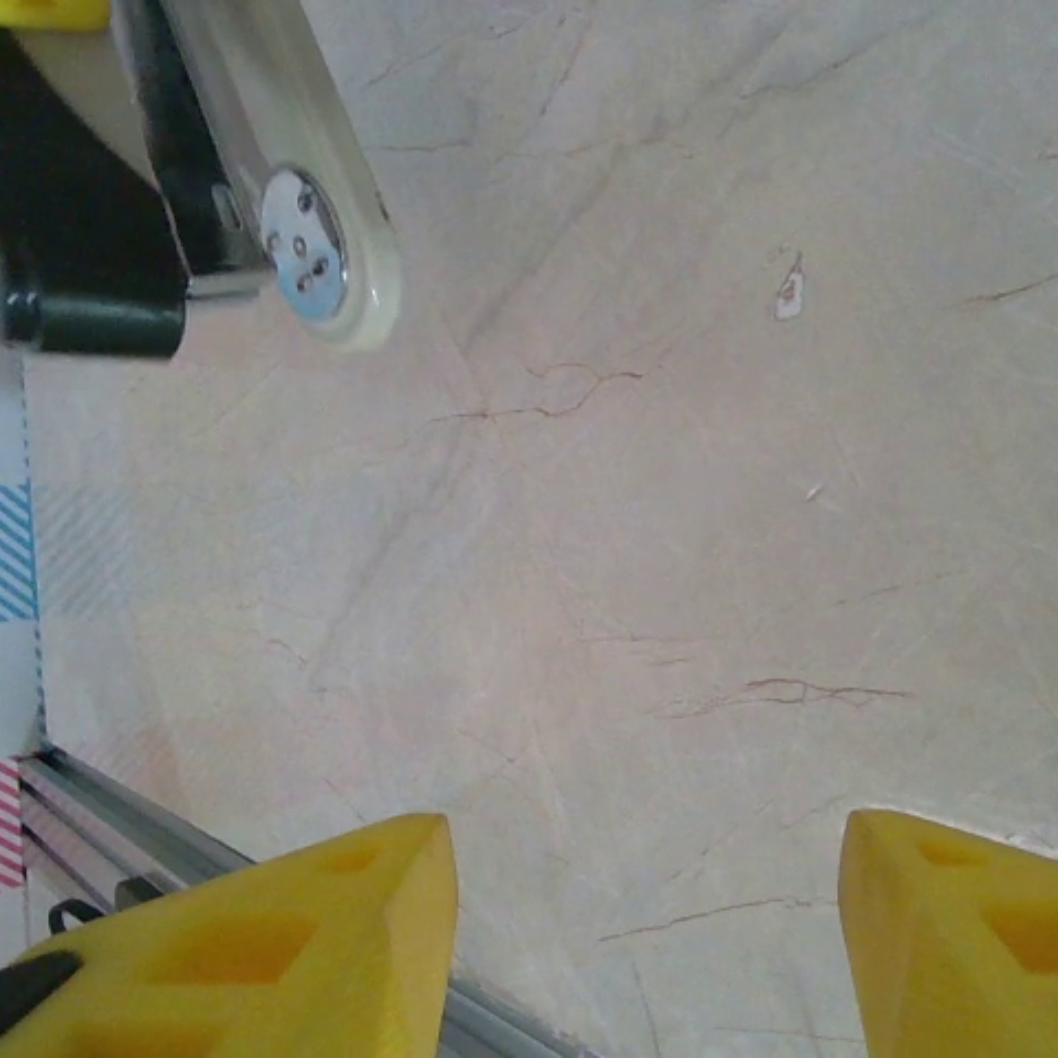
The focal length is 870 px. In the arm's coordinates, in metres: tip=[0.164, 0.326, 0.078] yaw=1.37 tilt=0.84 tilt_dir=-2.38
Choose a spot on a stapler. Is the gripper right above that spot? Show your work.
Stapler: pixel (146, 159)
Going straight down, the gripper lands at: (917, 737)
Gap right in the picture ≈ -0.090 m
Gap up in the picture ≈ 0.094 m
Picture right, in the arm's axes = (cos(yaw), sin(yaw)) = (cos(1.37), sin(1.37)) = (0.199, 0.980)
Picture up, in the arm's axes = (-sin(yaw), cos(yaw)) = (-0.980, 0.199)
Move = gap right × picture right + gap up × picture up = -0.090 × (0.199, 0.980) + 0.094 × (-0.980, 0.199) = (-0.110, -0.069) m
New position = tip + move = (0.164, 0.326) + (-0.110, -0.069) = (0.054, 0.257) m
Length of the move = √((-0.110)² + (-0.069)²) = 0.130 m
Lined up (within 0.02 m)? 0.130 ≥ 0.02, so no
